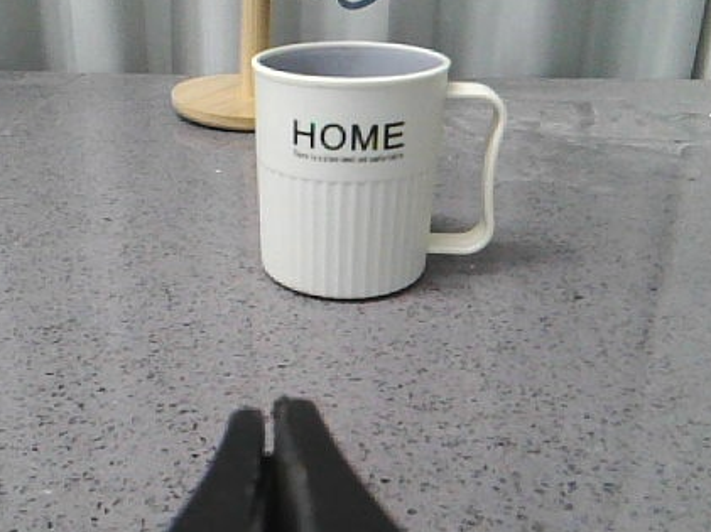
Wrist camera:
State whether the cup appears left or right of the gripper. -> right
